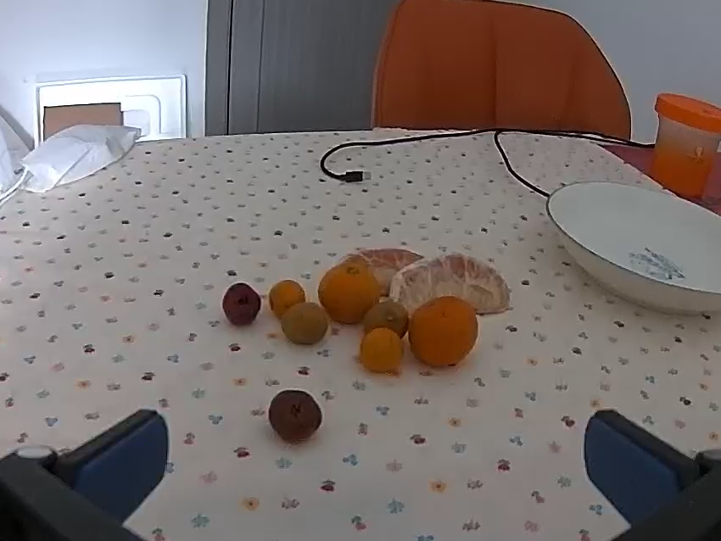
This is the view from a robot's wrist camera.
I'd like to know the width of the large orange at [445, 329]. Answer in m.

0.040 m

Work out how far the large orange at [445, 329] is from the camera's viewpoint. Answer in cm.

36.2 cm

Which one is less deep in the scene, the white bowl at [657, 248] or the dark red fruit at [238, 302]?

the dark red fruit

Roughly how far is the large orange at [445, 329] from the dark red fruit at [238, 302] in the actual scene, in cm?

13.0 cm

